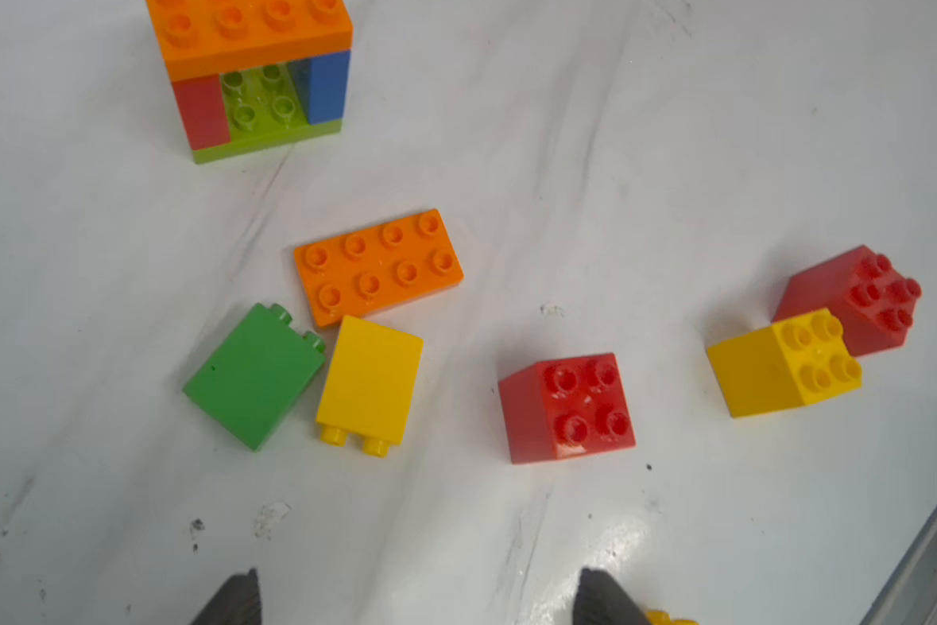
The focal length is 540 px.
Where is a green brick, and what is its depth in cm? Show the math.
Pixel: (261, 367)
Opposite edges: (223, 342), (295, 401)
Apparent size = sqrt((295 - 223)^2 + (401 - 342)^2) = 93 px
Real size ≈ 3.1 cm
Depth = focal length * real size / apparent size = 540 * 3.1 / 93 = 18.0 cm
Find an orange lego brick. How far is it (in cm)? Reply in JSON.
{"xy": [266, 13], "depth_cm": 17.5}
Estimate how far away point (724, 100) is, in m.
0.300
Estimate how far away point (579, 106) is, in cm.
27.5
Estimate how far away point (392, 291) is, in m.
0.212
